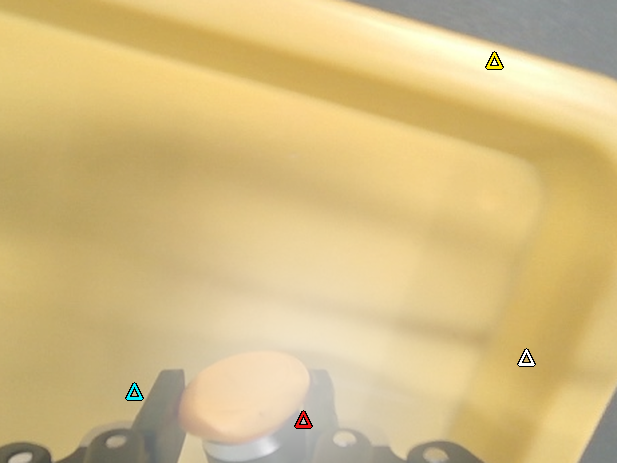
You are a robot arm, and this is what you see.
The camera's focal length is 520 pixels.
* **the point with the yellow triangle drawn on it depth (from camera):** 12.6 cm
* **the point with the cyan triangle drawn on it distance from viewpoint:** 17.6 cm
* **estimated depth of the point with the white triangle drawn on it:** 16.1 cm
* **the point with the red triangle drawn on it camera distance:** 14.7 cm
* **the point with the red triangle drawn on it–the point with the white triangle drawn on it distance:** 7.0 cm
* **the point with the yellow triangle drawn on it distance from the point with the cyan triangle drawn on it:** 15.1 cm
